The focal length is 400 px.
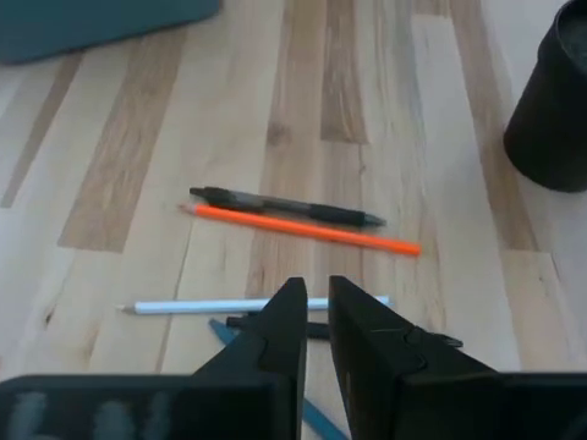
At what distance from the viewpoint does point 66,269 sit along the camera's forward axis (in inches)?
10.21

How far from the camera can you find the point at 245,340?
0.223 ft

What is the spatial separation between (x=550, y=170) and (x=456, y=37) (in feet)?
0.600

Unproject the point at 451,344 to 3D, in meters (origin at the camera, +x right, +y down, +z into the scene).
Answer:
(0.099, 0.078, 0.251)

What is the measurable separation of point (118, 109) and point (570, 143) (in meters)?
0.346

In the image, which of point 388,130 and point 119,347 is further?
point 388,130

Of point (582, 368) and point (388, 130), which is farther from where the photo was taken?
point (388, 130)

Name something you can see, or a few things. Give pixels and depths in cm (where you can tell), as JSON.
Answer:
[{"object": "dark stick", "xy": [247, 323]}, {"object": "orange-red pencil", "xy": [308, 229], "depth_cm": 28.2}, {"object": "black pen", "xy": [284, 208], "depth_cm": 29.1}, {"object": "white pencil", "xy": [206, 307], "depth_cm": 25.0}]

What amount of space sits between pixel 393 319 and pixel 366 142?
0.884 feet

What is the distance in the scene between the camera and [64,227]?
274mm

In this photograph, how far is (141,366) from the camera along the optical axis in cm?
23.4

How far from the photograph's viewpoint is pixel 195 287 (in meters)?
0.260

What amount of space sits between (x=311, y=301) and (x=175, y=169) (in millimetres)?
146

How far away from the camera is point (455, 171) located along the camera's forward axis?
322 millimetres

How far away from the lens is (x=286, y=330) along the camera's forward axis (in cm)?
7.2

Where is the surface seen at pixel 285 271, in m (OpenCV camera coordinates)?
(-0.006, 0.035, 0.270)

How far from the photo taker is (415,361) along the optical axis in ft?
0.204

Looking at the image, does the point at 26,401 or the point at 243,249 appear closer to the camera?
the point at 26,401
